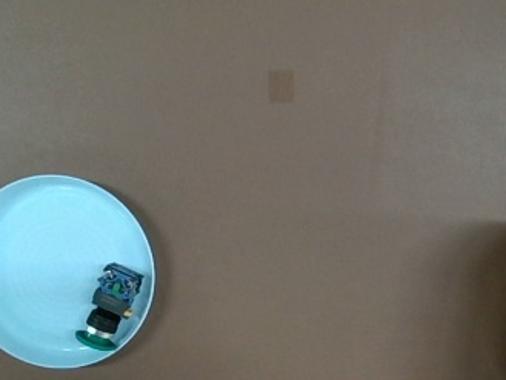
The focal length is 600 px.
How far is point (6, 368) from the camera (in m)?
0.592
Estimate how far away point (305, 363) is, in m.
0.595
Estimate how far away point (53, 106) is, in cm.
55.7
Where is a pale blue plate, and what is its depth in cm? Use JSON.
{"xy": [40, 239], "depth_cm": 57.2}
